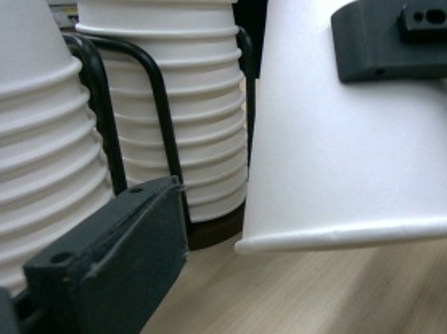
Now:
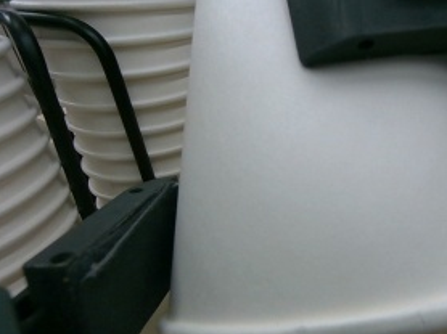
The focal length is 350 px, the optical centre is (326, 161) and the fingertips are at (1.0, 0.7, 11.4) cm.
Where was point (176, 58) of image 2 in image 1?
[213, 80]
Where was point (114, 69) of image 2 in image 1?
[161, 88]
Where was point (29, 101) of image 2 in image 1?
[89, 114]
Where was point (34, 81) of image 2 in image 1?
[95, 96]
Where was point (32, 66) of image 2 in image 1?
[98, 84]
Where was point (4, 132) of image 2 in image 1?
[67, 141]
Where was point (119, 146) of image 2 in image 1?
[156, 155]
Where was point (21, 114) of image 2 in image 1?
[83, 125]
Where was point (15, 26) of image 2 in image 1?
[86, 50]
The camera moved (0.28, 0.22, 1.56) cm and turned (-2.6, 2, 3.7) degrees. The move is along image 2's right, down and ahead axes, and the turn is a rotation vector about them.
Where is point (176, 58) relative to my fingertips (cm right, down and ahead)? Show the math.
In image 1: (213, 80)
Lens distortion: small, but the parallax is too slight for a reliable depth
Depth by eye ≈ 17.4 cm
Right of the camera = (x − centre x) × depth ÷ focal length = (176 − 326) × 17.4 ÷ 350 = -7.5 cm
Down from the camera = (y − centre y) × depth ÷ focal length = (58 − 161) × 17.4 ÷ 350 = -5.1 cm
From the fingertips = (right, down, depth) − fingertips = (-7.5, -5.1, 17.4) − (1.0, 0.7, 11.4) = (-8.5, -5.8, 6.0) cm
Would closing now pinch that exact spot? no
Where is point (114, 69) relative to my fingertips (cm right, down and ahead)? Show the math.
In image 1: (161, 88)
Lens distortion: small
Corrected for the turn = (161, 88) rotated by (2.6, -2, -3.7) degrees = (139, 81)
Disparity in x = 139 − 114 = 25 px
Pixels from centre = 139 − 326 = -187 px
Depth = (focal length × move right − pixels from centre × move ahead) ÷ disparity = (350 × 0.28 − (-187) × 1.56) ÷ 25 = (98 − (-291.72)) ÷ 25 = 389.72 ÷ 25 = 15.6 cm
Right of the camera = (x − centre x) × depth ÷ focal length = (114 − 326) × 15.6 ÷ 350 = -9.4 cm
Down from the camera = (y − centre y) × depth ÷ focal length = (69 − 161) × 15.6 ÷ 350 = -4.1 cm
From the fingertips = (right, down, depth) − fingertips = (-9.4, -4.1, 15.6) − (1.0, 0.7, 11.4) = (-10.4, -4.8, 4.2) cm
Would closing now pinch that exact spot? no
